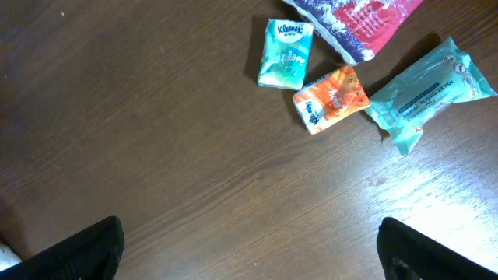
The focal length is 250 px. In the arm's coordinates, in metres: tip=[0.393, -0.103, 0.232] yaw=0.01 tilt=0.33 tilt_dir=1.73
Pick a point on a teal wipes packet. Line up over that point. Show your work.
Teal wipes packet: at (443, 81)
Going straight down, the gripper lands at: (256, 146)
Gap right in the image ~ 0.201 m
Gap up in the image ~ 0.080 m
Image right, in the arm's axes = (cos(yaw), sin(yaw)) = (cos(0.01), sin(0.01)) = (1.000, 0.010)
Image up, in the arm's axes = (-sin(yaw), cos(yaw)) = (-0.010, 1.000)
Move = gap right * image right + gap up * image up = 0.201 * (1.000, 0.010) + 0.080 * (-0.010, 1.000) = (0.200, 0.082) m
Goal = tip + move = (0.393, -0.103) + (0.200, 0.082) = (0.593, -0.021) m
Length of the move = sqrt(0.200**2 + 0.082**2) = 0.216 m
Lined up to begin with (within 0.02 m)? 0.216 >= 0.02, so no
